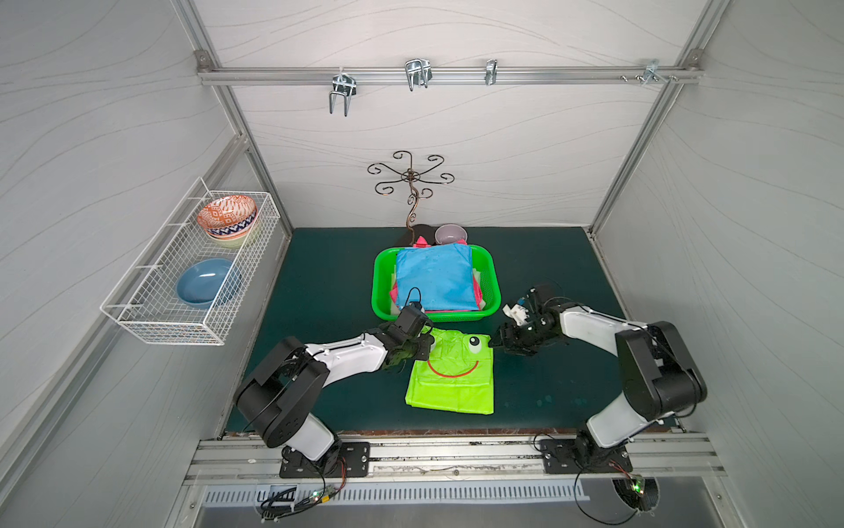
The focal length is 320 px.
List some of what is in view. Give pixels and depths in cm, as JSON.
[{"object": "blue ceramic bowl", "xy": [198, 284], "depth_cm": 66.8}, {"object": "metal double hook", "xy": [346, 85], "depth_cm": 79.7}, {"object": "metal bracket hook", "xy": [651, 72], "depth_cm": 77.8}, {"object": "aluminium top rail", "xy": [205, 74], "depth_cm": 77.7}, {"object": "dark metal hook stand", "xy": [411, 177], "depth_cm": 93.3}, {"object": "aluminium base rail", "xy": [391, 456], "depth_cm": 76.7}]
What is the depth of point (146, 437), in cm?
63.9
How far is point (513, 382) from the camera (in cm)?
85.6
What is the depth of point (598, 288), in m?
1.088
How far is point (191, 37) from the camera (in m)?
0.748
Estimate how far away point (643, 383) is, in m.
0.470
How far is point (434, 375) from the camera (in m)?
0.868
